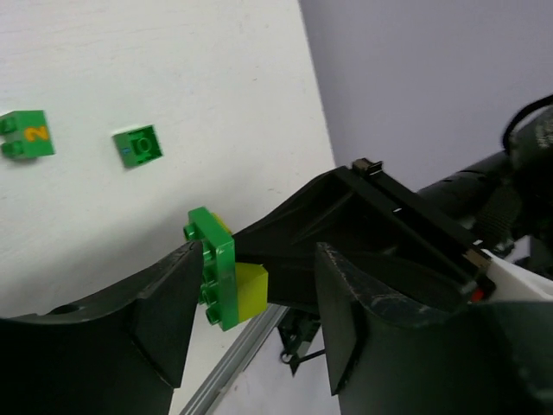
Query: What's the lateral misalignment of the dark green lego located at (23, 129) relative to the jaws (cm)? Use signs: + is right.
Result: -16.4
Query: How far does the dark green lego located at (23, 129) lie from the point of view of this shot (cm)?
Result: 22.9
